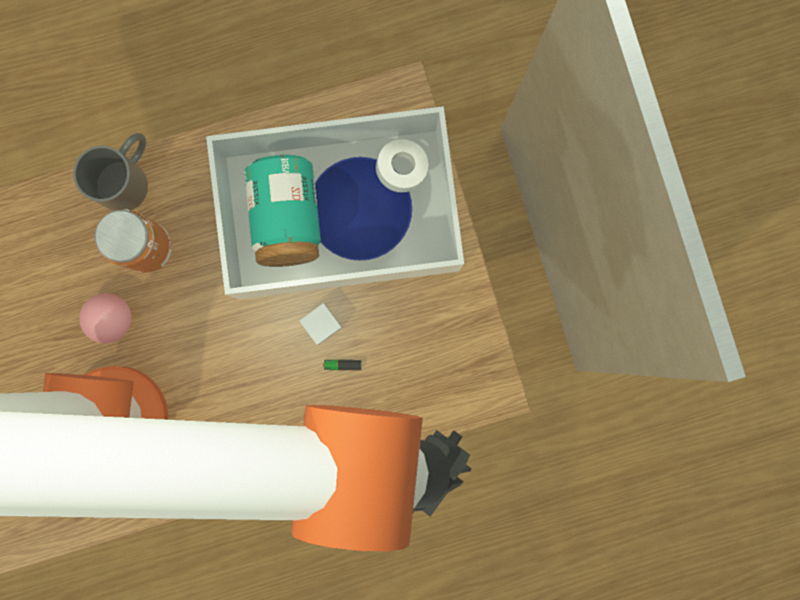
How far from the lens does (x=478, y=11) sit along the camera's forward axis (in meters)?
2.296

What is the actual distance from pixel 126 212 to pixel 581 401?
1.186 m

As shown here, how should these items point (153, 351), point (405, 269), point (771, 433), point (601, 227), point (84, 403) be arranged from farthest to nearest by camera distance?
1. point (771, 433)
2. point (601, 227)
3. point (153, 351)
4. point (405, 269)
5. point (84, 403)

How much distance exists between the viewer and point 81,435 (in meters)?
0.859

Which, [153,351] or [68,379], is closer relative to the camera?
[68,379]

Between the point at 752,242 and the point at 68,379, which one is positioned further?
the point at 752,242

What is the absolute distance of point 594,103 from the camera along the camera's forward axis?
1434mm

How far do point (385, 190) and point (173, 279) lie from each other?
1.022 feet

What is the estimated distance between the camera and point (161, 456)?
874 millimetres

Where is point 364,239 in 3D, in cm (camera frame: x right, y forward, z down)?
(-4.8, 148.8, -8.2)

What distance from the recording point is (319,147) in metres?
1.500

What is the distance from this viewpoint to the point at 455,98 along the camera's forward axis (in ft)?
7.500

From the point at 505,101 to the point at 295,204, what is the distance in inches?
40.15

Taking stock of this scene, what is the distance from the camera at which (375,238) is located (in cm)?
148.6

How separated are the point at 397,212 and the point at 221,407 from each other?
35.3 cm

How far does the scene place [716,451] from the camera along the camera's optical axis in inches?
88.54

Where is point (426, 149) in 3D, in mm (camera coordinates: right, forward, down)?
(36, 1500, -205)
